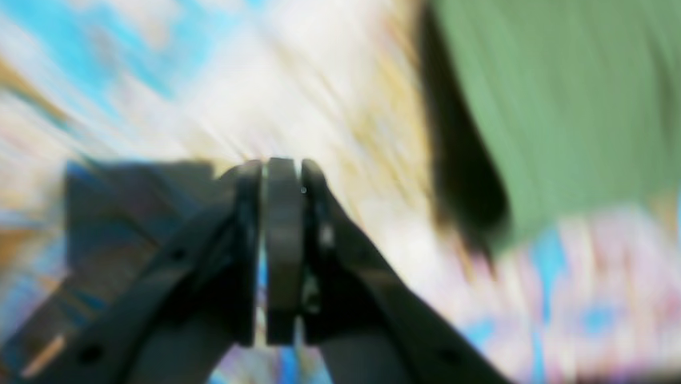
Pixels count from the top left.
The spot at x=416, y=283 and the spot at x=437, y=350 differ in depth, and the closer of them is the spot at x=437, y=350.
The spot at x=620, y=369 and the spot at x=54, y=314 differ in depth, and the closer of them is the spot at x=54, y=314.
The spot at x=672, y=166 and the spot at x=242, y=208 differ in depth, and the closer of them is the spot at x=242, y=208.
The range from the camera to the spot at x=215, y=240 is eight centimetres.
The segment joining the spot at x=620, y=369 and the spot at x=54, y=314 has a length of nineteen centimetres.
